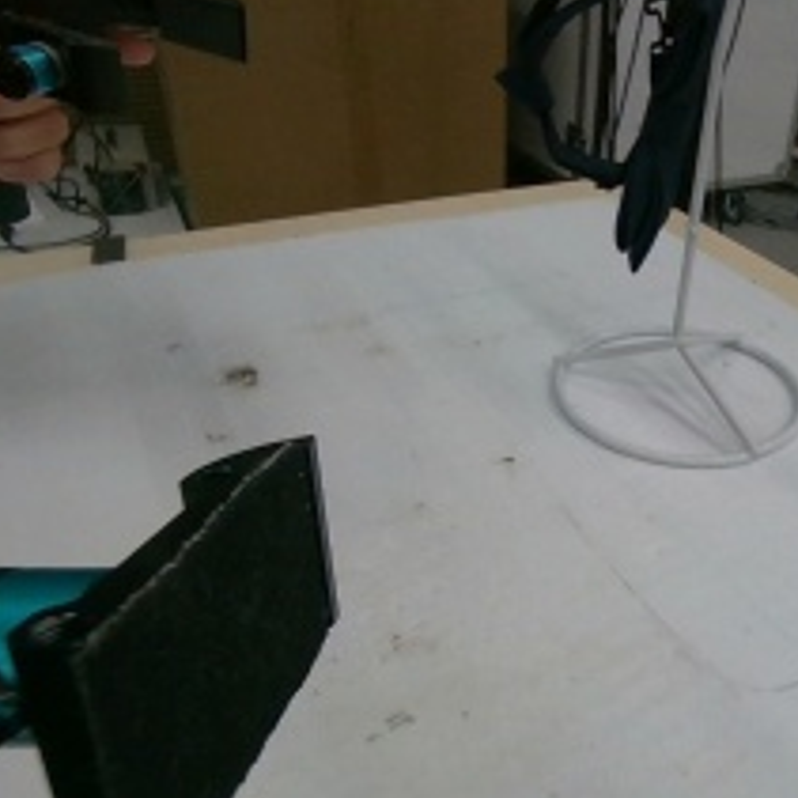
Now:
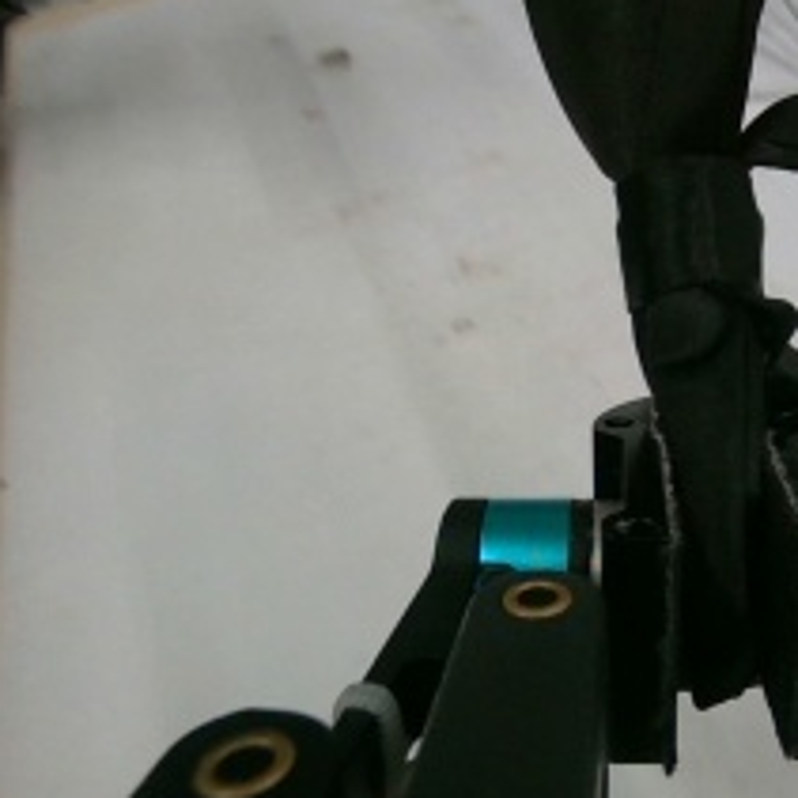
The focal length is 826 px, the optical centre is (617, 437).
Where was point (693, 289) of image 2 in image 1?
moved
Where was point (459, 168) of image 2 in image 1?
[384, 517]
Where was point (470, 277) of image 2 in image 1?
[405, 655]
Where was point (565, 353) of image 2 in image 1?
[520, 760]
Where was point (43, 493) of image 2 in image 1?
out of view
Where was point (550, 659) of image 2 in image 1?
on the gripper
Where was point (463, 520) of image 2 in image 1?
on the gripper
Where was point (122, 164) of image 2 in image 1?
out of view
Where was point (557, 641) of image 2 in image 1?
on the gripper
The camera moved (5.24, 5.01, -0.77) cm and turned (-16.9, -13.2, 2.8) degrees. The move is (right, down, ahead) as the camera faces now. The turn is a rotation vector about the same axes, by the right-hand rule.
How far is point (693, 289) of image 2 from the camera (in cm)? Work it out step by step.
In image 1: it moved, so can't triangulate
Depth ≈ 8.4 cm
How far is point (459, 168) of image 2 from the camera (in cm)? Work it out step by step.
In image 1: (384, 517)
Lens distortion: small
Corrected for the turn = (384, 517) rotated by (16.9, 13.2, -2.8) degrees = (578, 278)
Parallax in x = 578 - 459 = 119 px
Pixels from centre = 578 - 617 = -39 px
Depth = (focal length · move right - pixels from centre · move ahead) / parallax = (826 · 5.24 - (-39) · (-0.77)) / 119 = (4328.24 - 30.03) / 119 = 4298.21 / 119 = 36.1 cm
